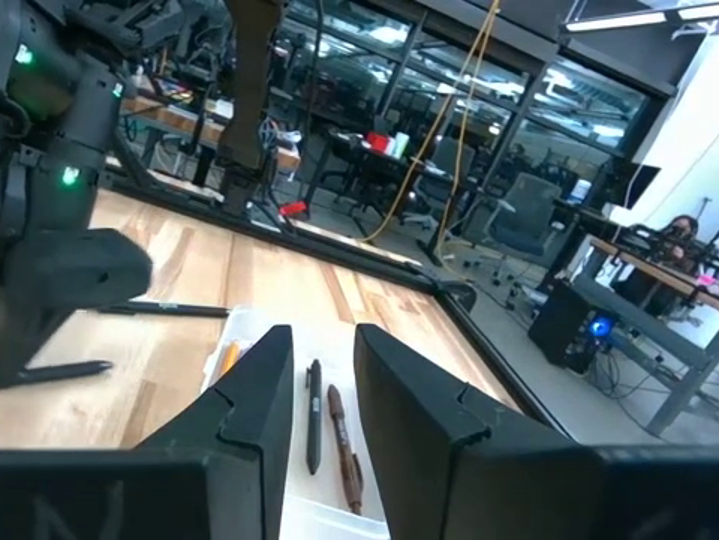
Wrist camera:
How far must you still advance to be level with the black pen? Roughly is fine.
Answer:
28 centimeters
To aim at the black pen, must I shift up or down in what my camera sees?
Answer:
down
